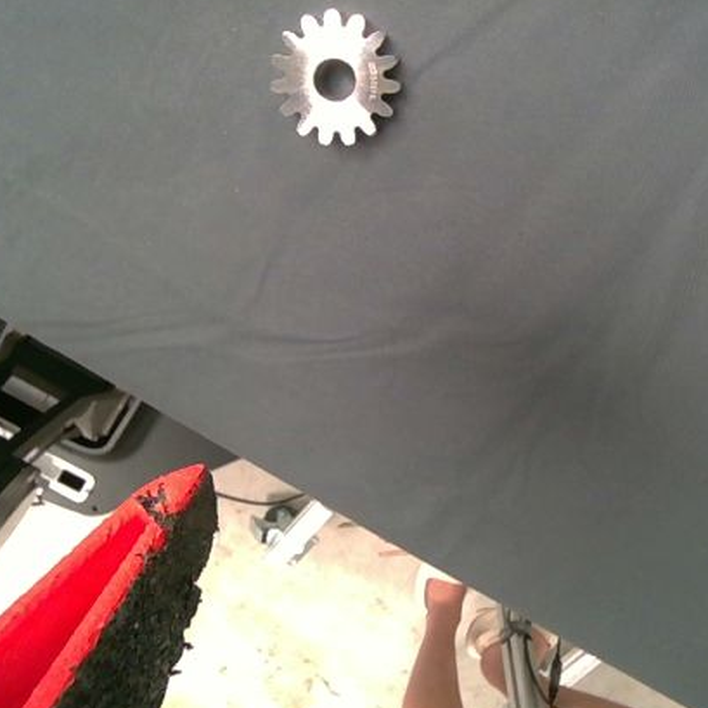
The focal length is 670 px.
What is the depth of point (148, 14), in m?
0.27
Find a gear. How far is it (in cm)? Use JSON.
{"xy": [334, 40], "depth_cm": 26.8}
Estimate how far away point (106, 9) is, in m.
0.27
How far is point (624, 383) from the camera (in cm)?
33.8
